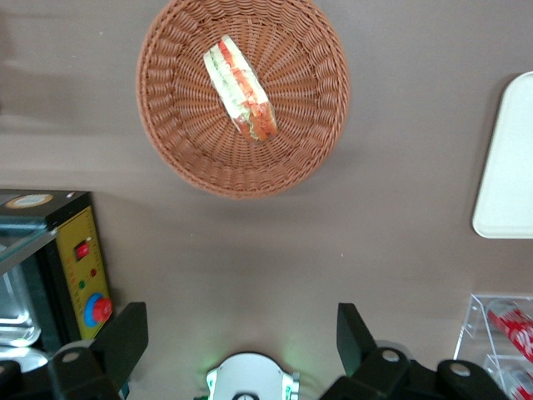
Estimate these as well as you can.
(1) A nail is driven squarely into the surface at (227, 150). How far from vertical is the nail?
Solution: 3°.
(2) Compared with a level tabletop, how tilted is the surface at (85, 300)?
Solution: 89°.
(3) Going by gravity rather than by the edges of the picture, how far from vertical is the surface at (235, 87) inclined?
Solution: 50°.
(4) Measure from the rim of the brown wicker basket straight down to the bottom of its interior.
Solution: 0.045 meters.
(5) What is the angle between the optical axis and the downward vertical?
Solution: 21°.
